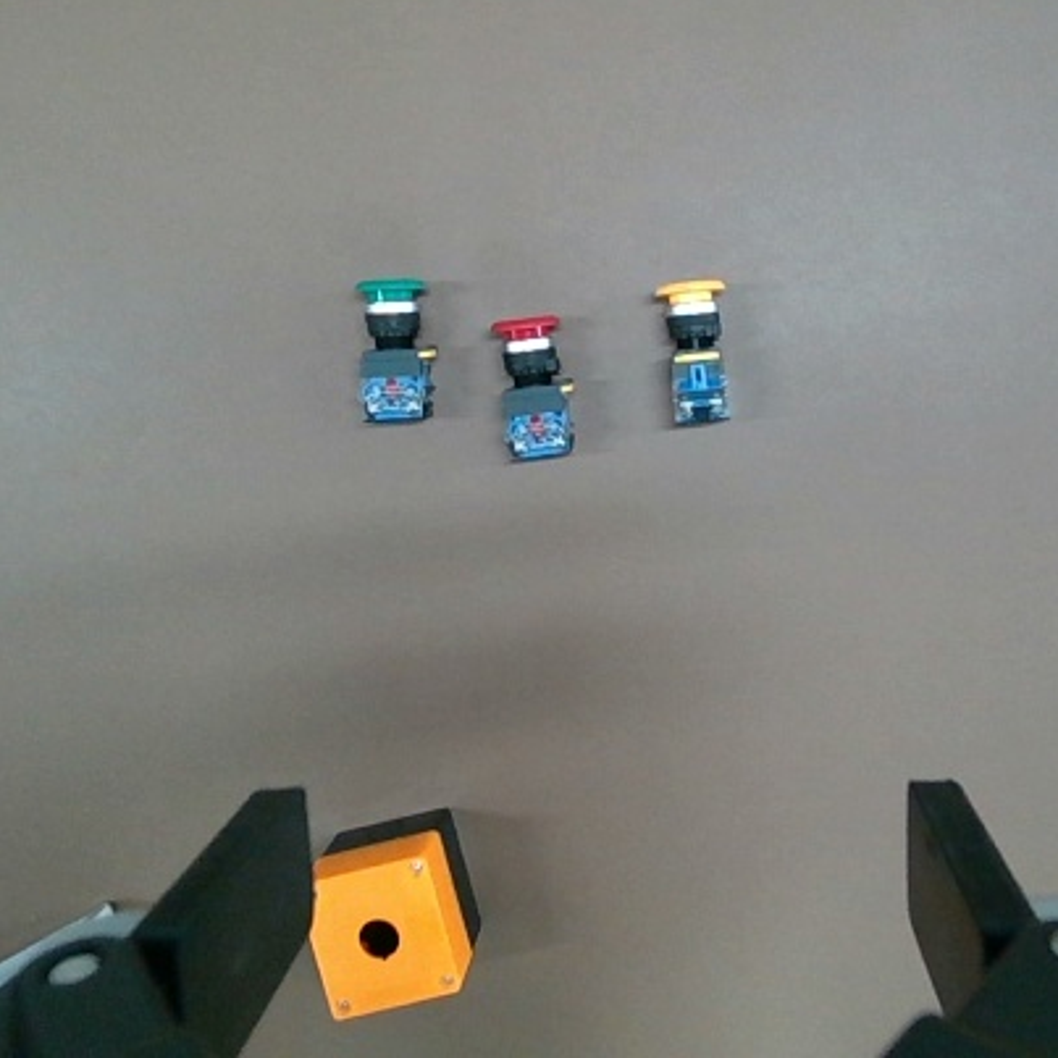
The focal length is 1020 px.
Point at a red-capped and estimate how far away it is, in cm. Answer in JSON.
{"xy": [515, 329], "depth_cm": 55.9}
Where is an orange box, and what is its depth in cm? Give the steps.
Pixel: (397, 920)
Opposite edges: (369, 829), (413, 1002)
Size in the image = √((413 − 369)² + (1002 − 829)²) = 179 px
Physical size ≈ 9.5 cm
Distance = focal length × physical size ÷ size in the image = 1020 × 9.5 ÷ 179 = 54.1 cm
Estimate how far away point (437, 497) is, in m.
0.593
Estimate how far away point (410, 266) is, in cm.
58.5
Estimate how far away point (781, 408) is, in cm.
59.2
